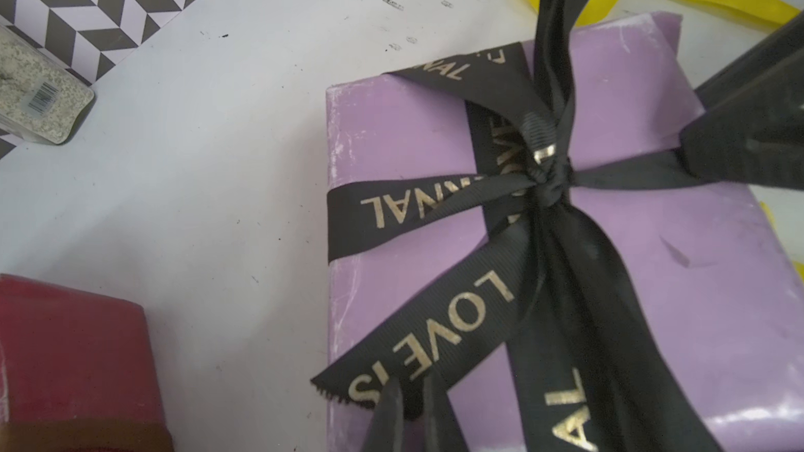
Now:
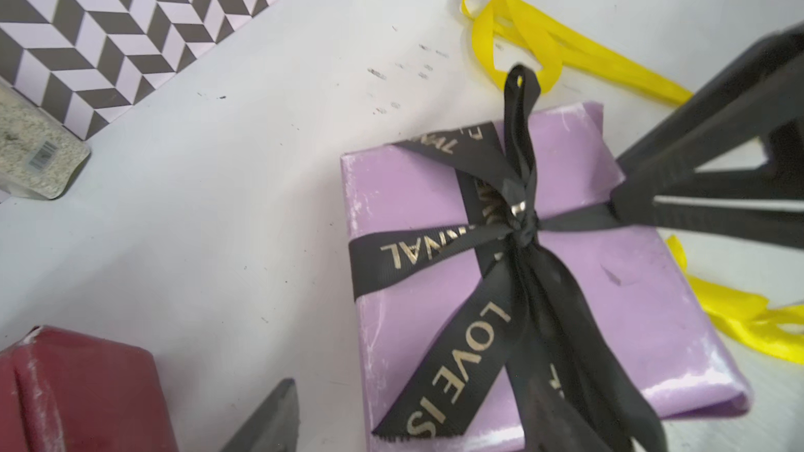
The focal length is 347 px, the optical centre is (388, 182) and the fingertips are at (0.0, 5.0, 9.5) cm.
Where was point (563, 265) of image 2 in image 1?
[603, 234]
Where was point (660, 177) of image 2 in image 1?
[761, 110]
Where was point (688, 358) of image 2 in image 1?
[788, 381]
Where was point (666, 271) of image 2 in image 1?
[763, 251]
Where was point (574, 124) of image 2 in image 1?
[636, 42]
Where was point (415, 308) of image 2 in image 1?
[397, 278]
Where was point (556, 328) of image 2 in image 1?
[585, 319]
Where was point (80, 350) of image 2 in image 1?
[43, 302]
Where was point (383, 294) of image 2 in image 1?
[359, 259]
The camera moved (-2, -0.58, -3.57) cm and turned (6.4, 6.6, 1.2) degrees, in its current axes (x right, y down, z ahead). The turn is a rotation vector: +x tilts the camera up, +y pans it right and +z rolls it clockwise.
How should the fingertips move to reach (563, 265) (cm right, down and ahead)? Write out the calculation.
Same point in image 1: (603, 234)
Lens distortion: small
Without the rotation = (603, 234) rotated by (-6.4, -6.6, -1.2) degrees = (556, 266)
Parallax in x = 556 - 563 = -7 px, too small to triangulate
Depth by eye ≈ 13.8 cm
Right of the camera ≈ 6.9 cm
Down from the camera ≈ 3.0 cm
From the fingertips = (right, down, depth) - fingertips = (6.9, 3.0, 13.8) - (0.0, 5.0, 9.5) = (6.9, -2.0, 4.3) cm
Would closing now pinch that exact spot? no
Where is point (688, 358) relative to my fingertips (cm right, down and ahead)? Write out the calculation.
Same point in image 1: (788, 381)
Lens distortion: small
Without the rotation = (788, 381) rotated by (-6.4, -6.6, -1.2) degrees = (732, 400)
Parallax in x = 732 - 688 = 44 px
Pixels from centre = 732 - 388 = 344 px
Depth = (focal length * move right - pixels from centre * move ahead) / parallax = (347 * (-2) - 344 * (-3.57)) / 44 = (-694 - (-1228.08)) / 44 = 534.08 / 44 = 12.1 cm
Right of the camera ≈ 10.4 cm
Down from the camera ≈ 5.8 cm
From the fingertips = (right, down, depth) - fingertips = (10.4, 5.8, 12.1) - (0.0, 5.0, 9.5) = (10.4, 0.8, 2.6) cm
Would closing now pinch that exact spot? no
